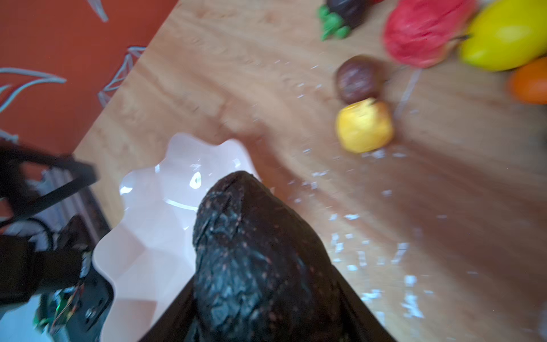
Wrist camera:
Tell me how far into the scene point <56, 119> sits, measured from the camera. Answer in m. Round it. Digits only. 0.47
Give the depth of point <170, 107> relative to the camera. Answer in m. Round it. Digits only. 0.38
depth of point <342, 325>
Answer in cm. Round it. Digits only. 7
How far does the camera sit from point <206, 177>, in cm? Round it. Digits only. 28
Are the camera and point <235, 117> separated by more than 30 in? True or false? false
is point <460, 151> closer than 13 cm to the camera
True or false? false
